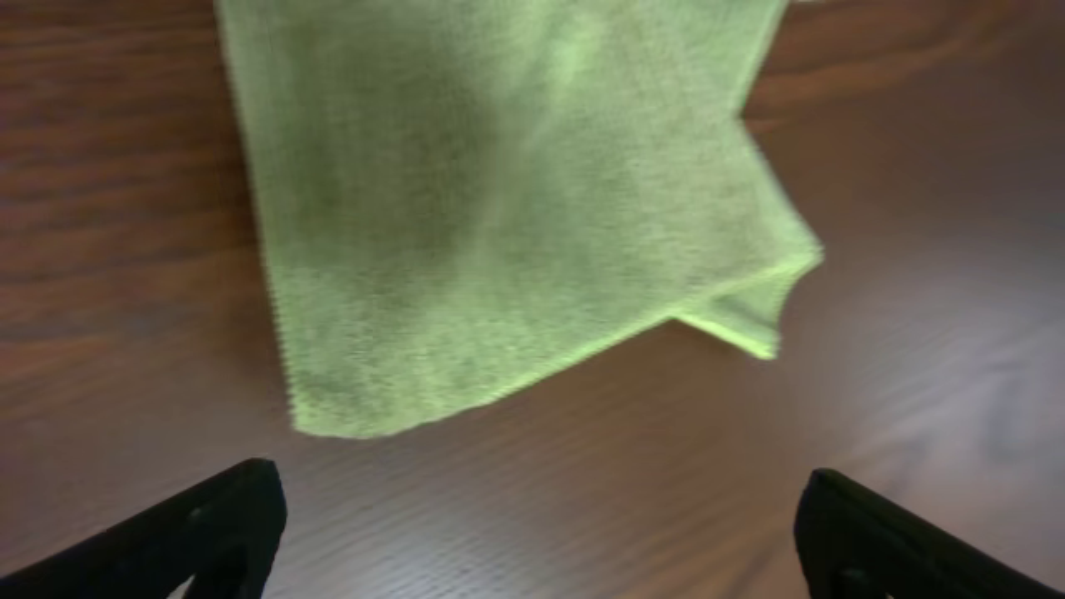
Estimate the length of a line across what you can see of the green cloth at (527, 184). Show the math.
True span ≈ 19.3 cm
Edges: (260, 223), (756, 151)
Apparent span = √((756 - 260)² + (223 - 151)²) = 501 px
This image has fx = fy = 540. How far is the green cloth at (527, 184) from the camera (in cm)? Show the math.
Distance from the camera = focal length × true span / apparent span = 540 × 19.3 / 501 = 20.8 cm
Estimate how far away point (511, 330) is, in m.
0.205
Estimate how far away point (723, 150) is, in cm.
22.7
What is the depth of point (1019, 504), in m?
0.303
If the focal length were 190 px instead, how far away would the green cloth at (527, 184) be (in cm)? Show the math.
Distance from the camera = focal length × true span / apparent span = 190 × 19.3 / 501 = 7.3 cm
